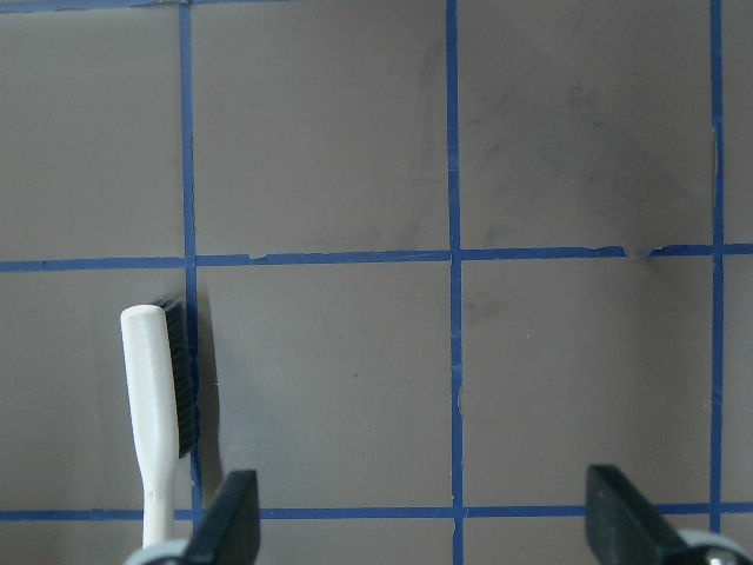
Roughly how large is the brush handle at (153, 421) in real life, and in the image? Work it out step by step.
True span ~ 19.5 cm
Edge pixels: (142, 305), (165, 539)
Apparent span = sqrt((165 - 142)**2 + (539 - 305)**2) = 235 px
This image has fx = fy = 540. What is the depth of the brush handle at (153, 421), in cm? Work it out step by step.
Distance from the camera = focal length * true span / apparent span = 540 * 19.5 / 235 = 44.8 cm
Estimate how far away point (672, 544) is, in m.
0.110
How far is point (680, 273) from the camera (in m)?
0.491
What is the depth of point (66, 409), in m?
0.510
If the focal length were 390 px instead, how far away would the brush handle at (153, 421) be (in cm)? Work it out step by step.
Distance from the camera = focal length * true span / apparent span = 390 * 19.5 / 235 = 32.4 cm
